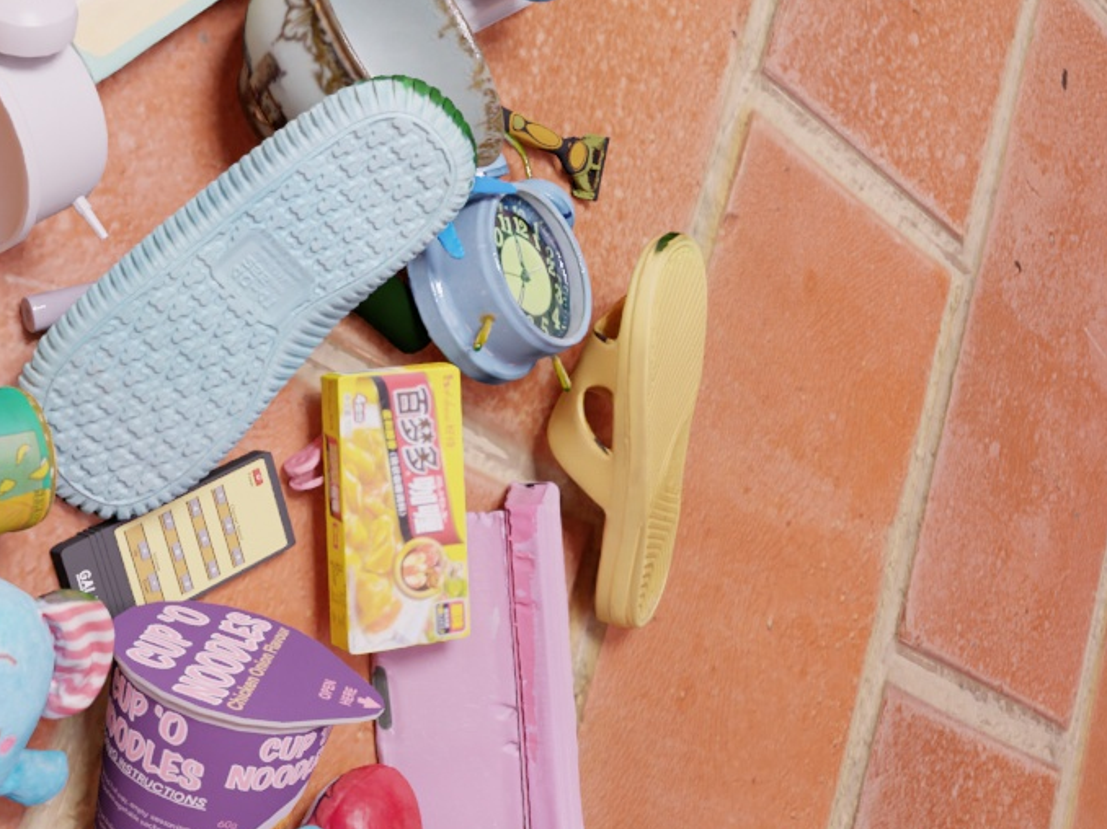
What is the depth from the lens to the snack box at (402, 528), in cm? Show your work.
Edges: (391, 367), (402, 648)
Physical span across the line of sight ~ 15.5 cm
Apparent span = sqrt((402 - 391)**2 + (648 - 367)**2) = 281 px
Focal length ~ 1500 px
Depth = focal length * physical span / apparent span = 1500 * 15.5 / 281 = 82.7 cm
